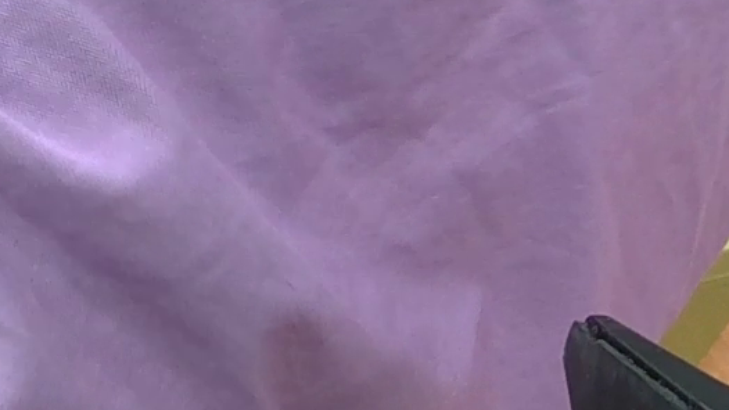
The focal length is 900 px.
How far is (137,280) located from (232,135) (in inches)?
0.94

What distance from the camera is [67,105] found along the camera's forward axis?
10.2 cm

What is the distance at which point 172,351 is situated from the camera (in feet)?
0.36

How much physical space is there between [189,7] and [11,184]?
0.03 metres

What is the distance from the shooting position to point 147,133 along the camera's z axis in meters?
0.11

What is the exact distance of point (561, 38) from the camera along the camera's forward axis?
147 mm

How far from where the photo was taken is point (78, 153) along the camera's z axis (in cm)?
10.1

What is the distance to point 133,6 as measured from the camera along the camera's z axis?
10.8 centimetres

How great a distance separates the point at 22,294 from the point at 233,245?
2.6 cm

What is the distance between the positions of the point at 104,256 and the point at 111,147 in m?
0.01

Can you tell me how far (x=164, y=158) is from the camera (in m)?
0.10

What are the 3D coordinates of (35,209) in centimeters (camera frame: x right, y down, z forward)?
(-3.7, 0.1, 9.9)

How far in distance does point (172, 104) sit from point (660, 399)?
70mm

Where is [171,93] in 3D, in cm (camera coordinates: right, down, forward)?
(-2.4, -1.4, 11.2)

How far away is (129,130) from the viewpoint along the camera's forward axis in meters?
0.10

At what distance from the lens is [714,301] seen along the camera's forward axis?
46.8cm

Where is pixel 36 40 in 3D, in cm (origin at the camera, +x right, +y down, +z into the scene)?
(-3.7, -1.9, 10.1)
